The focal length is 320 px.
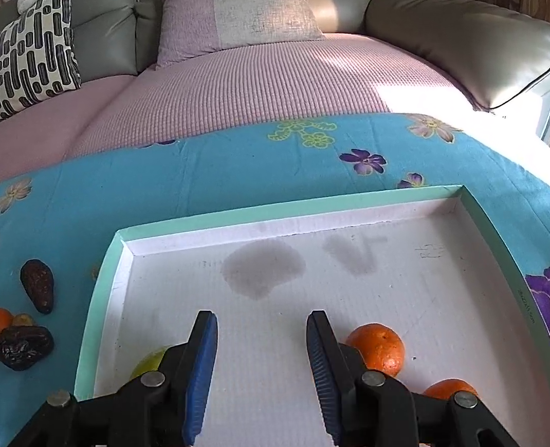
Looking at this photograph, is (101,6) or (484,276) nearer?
(484,276)

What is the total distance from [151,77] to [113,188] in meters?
0.426

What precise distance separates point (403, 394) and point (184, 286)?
0.186 m

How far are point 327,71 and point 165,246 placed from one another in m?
0.404

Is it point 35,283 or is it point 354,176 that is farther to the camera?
point 354,176

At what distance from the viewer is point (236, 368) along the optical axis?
0.177 m

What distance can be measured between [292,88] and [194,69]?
0.260 meters

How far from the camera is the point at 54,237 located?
28.2 centimetres

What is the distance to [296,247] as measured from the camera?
0.782 ft

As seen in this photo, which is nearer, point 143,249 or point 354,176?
point 143,249

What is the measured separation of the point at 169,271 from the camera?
23.3 centimetres

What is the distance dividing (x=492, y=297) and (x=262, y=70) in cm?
49.0

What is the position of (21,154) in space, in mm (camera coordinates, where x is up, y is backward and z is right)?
(150, -481, -515)

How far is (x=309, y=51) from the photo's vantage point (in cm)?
56.4

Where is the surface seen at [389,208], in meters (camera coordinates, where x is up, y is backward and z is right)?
(0.013, -0.241, 0.092)

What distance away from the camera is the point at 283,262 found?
9.06 inches

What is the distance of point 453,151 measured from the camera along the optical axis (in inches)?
12.45

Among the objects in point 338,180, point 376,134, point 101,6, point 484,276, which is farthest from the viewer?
point 101,6

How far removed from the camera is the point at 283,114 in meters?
0.427

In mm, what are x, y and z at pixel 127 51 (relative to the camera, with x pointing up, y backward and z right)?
(551, -809, -454)

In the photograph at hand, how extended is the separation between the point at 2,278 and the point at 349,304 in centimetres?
35.2

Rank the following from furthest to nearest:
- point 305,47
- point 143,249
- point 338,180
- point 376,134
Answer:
point 305,47 → point 376,134 → point 338,180 → point 143,249

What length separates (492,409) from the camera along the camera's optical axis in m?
0.134
